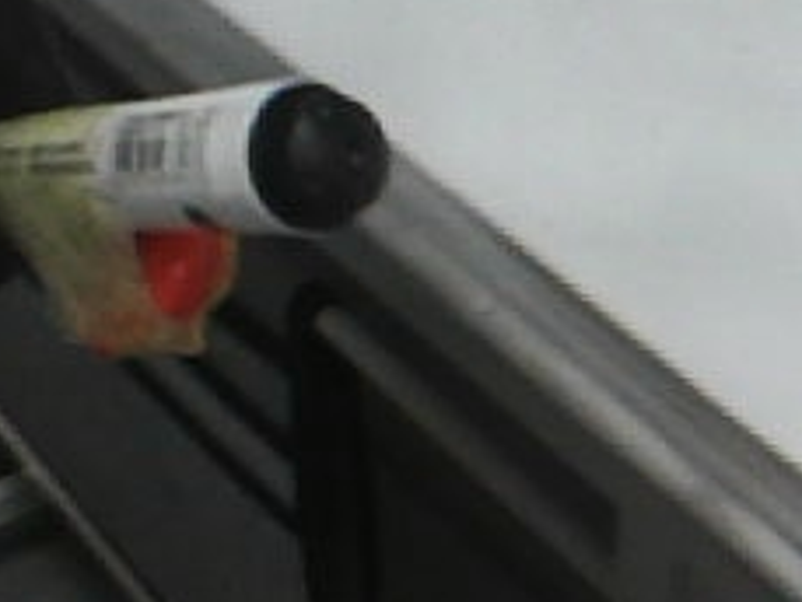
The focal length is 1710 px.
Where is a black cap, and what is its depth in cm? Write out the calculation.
Location: (320, 159)
Opposite edges: (265, 105), (366, 207)
Size in the image = sqrt((366 - 265)^2 + (207 - 105)^2) = 144 px
True size ≈ 1.5 cm
Distance = focal length * true size / size in the image = 1710 * 1.5 / 144 = 17.8 cm
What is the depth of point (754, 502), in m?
0.29
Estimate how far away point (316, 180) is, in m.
0.19
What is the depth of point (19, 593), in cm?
136.9
